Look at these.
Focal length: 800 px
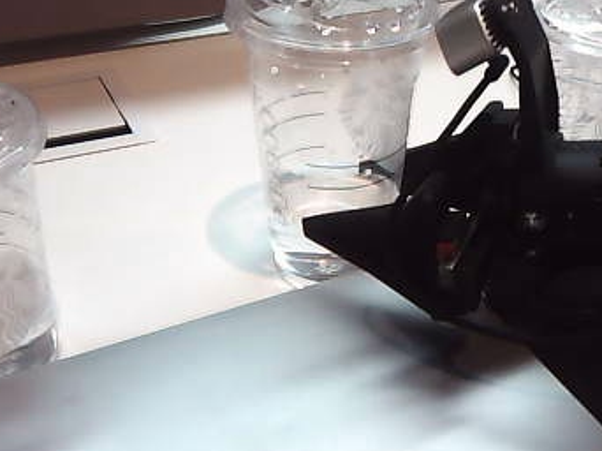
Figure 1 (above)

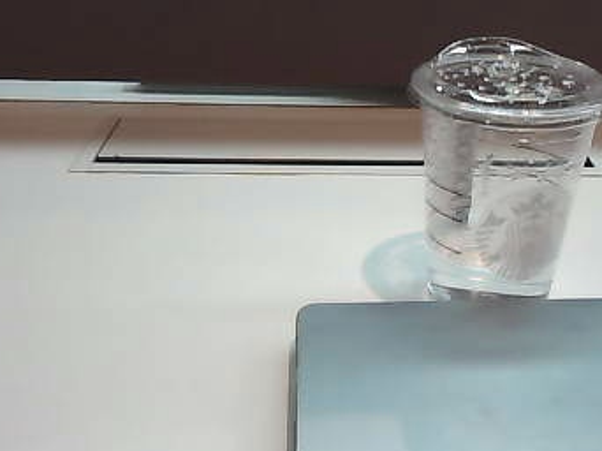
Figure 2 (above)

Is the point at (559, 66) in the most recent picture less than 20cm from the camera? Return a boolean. False
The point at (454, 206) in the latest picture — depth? 37.7cm
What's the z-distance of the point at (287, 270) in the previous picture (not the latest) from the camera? 43.1cm
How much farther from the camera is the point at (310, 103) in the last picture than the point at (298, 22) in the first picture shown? 37.5cm
